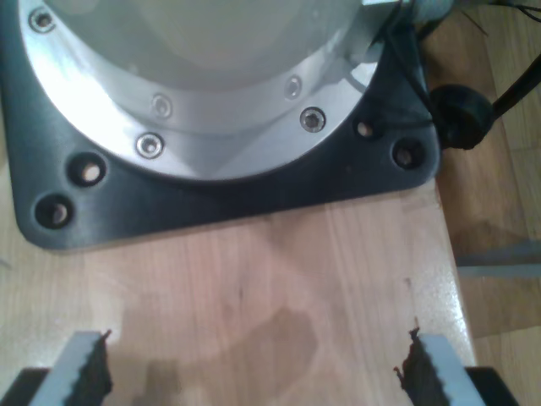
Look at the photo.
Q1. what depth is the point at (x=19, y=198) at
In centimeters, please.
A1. The distance from the camera to the point at (x=19, y=198) is 16.8 centimeters.

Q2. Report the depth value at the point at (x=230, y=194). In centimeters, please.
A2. The z-distance from the camera to the point at (x=230, y=194) is 16.3 centimeters.

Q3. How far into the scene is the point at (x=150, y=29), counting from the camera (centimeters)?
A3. Measured from the camera, the point at (x=150, y=29) is 7.8 centimeters away.

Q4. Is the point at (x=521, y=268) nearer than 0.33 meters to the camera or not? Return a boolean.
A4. false

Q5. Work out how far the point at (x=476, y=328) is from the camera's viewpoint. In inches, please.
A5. In this image, the depth of the point at (x=476, y=328) is roughly 37.7 inches.

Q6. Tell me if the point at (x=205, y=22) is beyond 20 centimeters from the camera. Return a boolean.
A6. false

